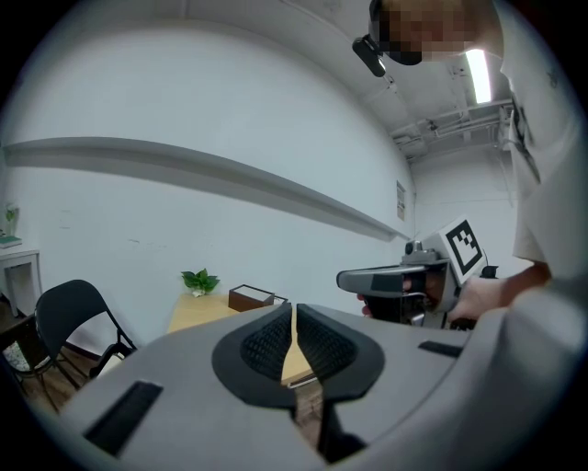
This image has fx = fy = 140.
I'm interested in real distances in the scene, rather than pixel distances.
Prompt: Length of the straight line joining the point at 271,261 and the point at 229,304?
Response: It's about 39.2 cm.

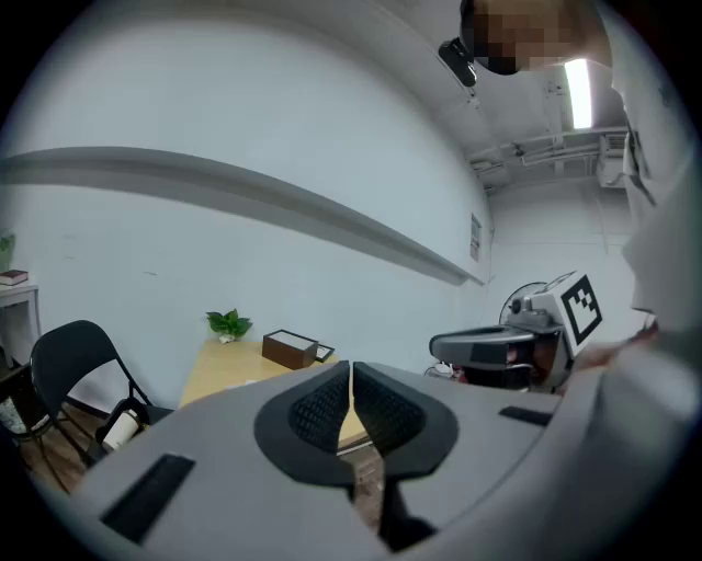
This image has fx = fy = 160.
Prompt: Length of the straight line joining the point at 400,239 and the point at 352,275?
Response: It's about 45.0 cm.

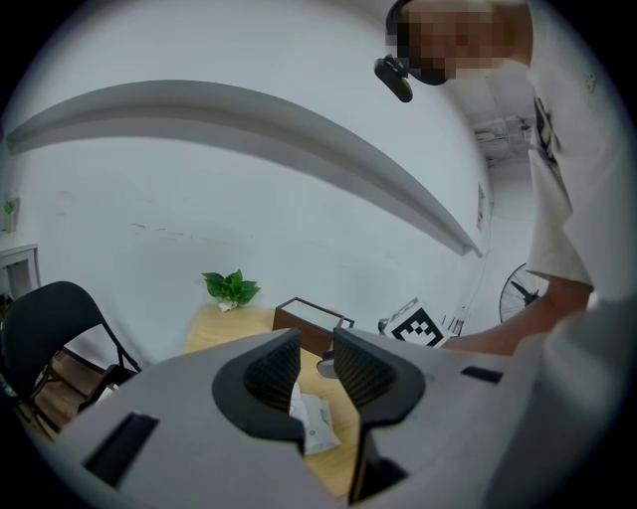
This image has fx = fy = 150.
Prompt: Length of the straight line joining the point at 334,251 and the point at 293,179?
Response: It's about 36.7 cm.

